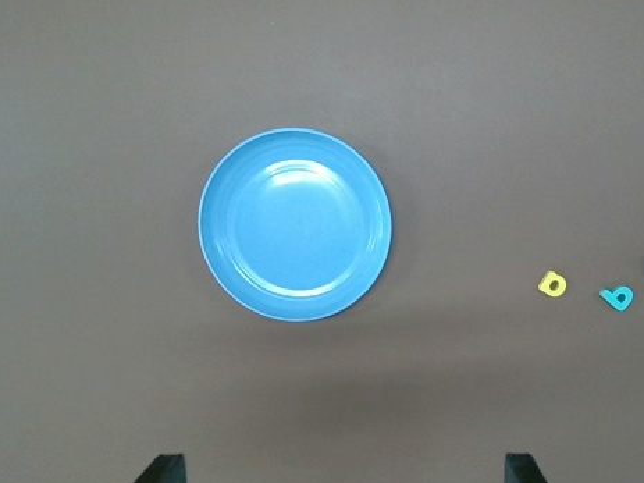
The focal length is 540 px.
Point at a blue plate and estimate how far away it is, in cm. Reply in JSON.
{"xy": [295, 220], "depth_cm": 56.9}
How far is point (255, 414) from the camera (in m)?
0.602
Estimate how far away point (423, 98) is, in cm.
55.8
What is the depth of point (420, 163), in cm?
56.7
